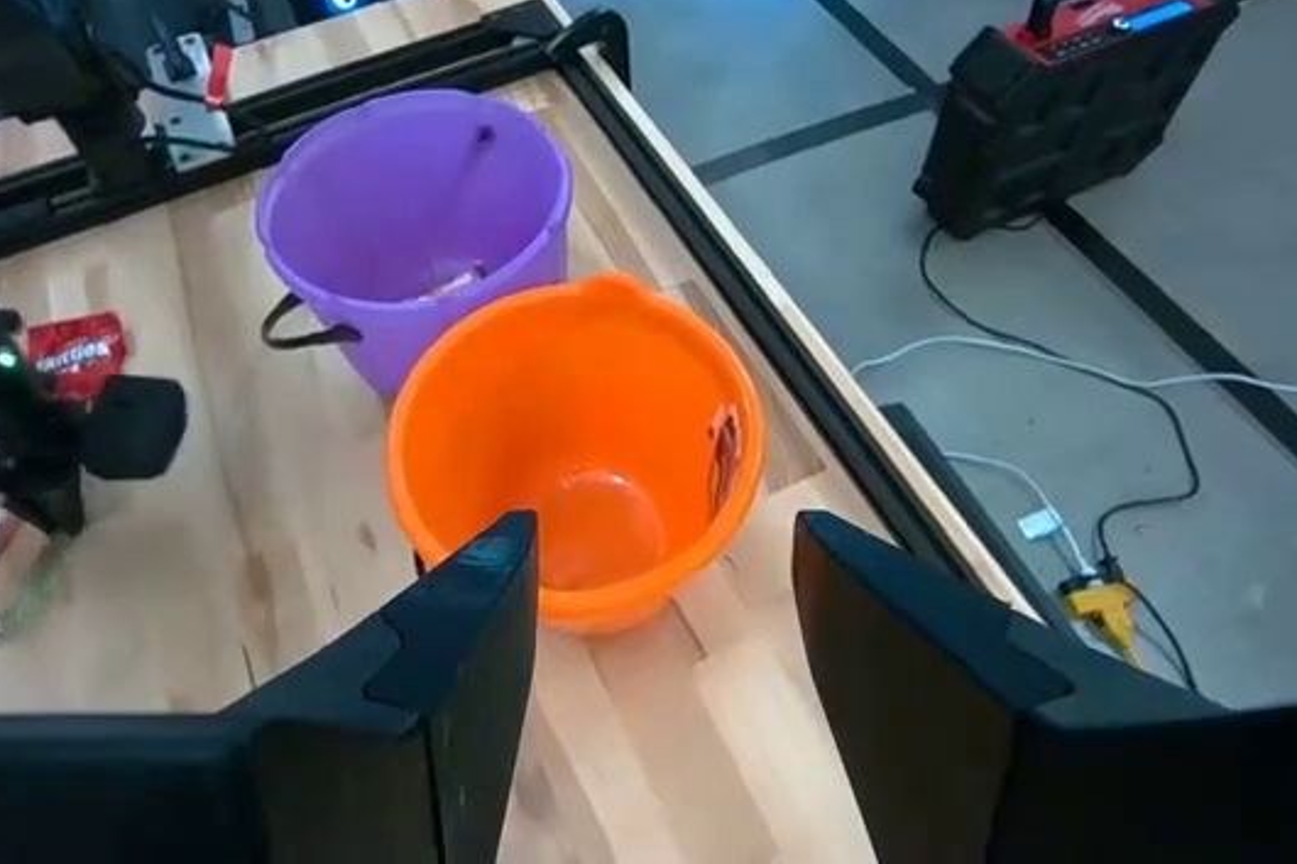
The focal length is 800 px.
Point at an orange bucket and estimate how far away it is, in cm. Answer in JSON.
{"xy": [578, 402], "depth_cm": 43.8}
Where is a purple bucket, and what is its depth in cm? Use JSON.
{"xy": [414, 194], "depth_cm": 53.5}
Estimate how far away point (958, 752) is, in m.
0.068
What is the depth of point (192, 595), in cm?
46.5
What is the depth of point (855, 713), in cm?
8.8
